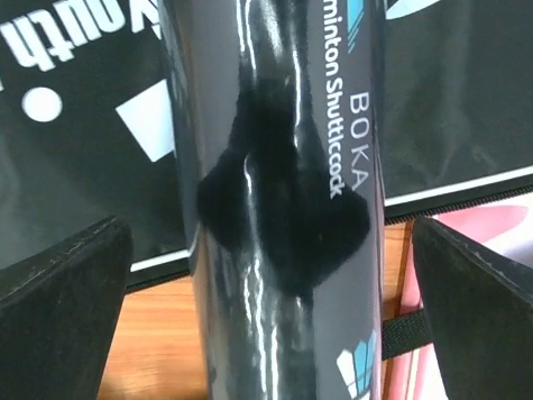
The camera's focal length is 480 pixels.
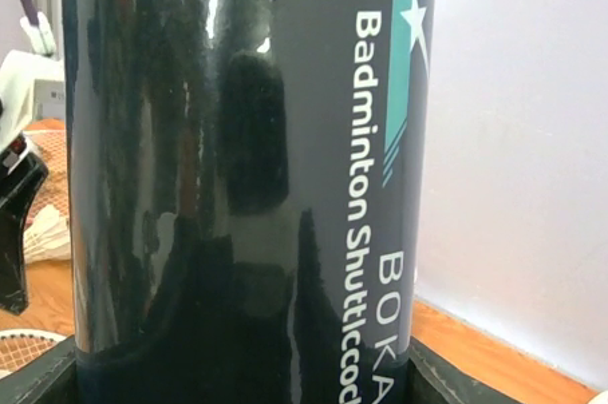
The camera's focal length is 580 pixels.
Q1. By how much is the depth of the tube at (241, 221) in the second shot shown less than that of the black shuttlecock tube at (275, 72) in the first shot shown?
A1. 41 millimetres

